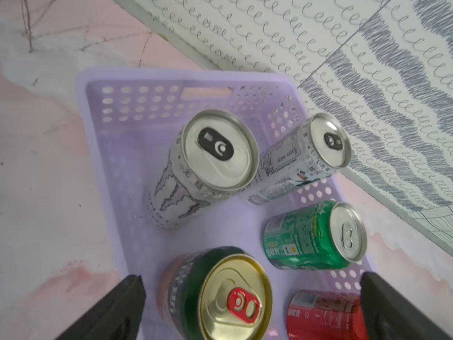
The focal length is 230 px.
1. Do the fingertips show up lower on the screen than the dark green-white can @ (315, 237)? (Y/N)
Y.
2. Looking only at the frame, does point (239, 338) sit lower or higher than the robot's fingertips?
Lower.
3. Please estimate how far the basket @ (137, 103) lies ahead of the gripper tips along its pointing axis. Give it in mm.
171 mm.
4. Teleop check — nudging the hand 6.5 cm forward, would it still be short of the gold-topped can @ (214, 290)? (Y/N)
N.
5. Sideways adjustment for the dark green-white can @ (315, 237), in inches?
2.5 in right.
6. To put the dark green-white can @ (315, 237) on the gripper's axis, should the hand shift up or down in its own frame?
Down.
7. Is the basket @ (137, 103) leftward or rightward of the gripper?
Left.
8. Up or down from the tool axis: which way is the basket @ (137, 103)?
Up.
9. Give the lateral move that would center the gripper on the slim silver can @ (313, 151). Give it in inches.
2.1 in right.
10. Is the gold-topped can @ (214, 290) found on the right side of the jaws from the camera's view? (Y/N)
N.
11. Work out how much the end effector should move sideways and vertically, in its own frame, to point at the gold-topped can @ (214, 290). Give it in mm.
24 mm left, 47 mm down.
